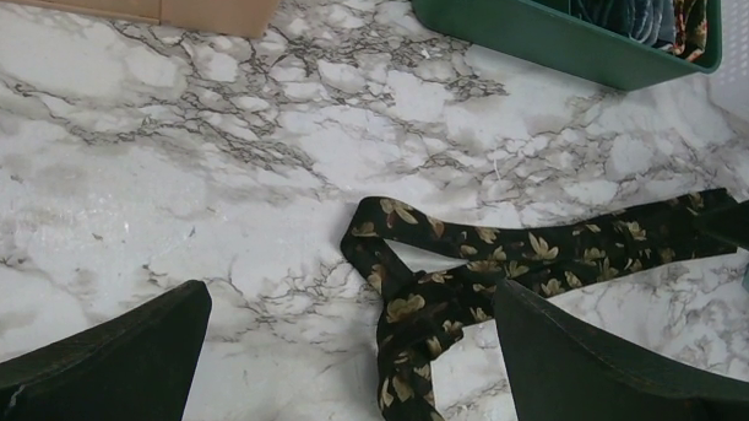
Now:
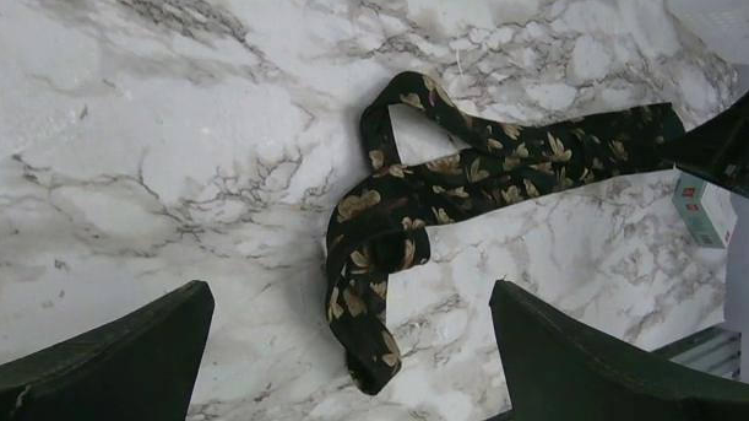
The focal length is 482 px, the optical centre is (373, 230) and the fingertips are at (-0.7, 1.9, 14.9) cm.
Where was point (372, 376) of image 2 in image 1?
out of view
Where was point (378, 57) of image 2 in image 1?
[422, 172]
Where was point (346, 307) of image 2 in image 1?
[395, 394]
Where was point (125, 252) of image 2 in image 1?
[216, 338]
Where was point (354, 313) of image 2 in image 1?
[403, 399]
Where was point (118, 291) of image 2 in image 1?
[209, 370]
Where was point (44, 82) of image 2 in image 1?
[168, 212]
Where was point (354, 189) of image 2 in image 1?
[401, 292]
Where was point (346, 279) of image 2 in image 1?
[393, 369]
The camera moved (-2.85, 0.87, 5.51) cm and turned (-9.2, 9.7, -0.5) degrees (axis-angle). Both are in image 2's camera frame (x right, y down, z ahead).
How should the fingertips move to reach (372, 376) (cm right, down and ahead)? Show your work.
Same point in image 1: out of view, so can't triangulate
Depth by eye ≈ 30.9 cm
Right of the camera = (x - centre x) · depth / focal length = (372 - 373) · 30.9 / 482 = -0.1 cm
Down from the camera = (y - centre y) · depth / focal length = (376 - 230) · 30.9 / 482 = 9.4 cm
From the fingertips = (right, down, depth) - fingertips = (-0.1, 9.4, 30.9) - (-0.7, 1.9, 14.9) = (0.6, 7.5, 16.0) cm
Between the fingers? no
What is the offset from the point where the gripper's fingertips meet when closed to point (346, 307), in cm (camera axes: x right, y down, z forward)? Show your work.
Same point in image 1: (395, 394)
Lens distortion: small
Corrected for the turn = (395, 394) rotated by (9.2, -9.7, 0.5) degrees = (313, 312)
Shift in x = 313 - 346 = -33 px
Pixels from centre = 313 - 373 = -60 px
Depth = (focal length · move right - pixels from centre · move ahead) / shift = (482 · (-2.85) - (-60) · 5.51) / (-33) = (-1373.7 - (-330.6)) / (-33) = -1043.1 / (-33) = 31.6 cm
Right of the camera = (x - centre x) · depth / focal length = (346 - 373) · 31.6 / 482 = -1.8 cm
Down from the camera = (y - centre y) · depth / focal length = (307 - 230) · 31.6 / 482 = 5.0 cm
From the fingertips = (right, down, depth) - fingertips = (-1.8, 5.0, 31.6) - (-0.7, 1.9, 14.9) = (-1.1, 3.1, 16.7) cm
Between the fingers? no
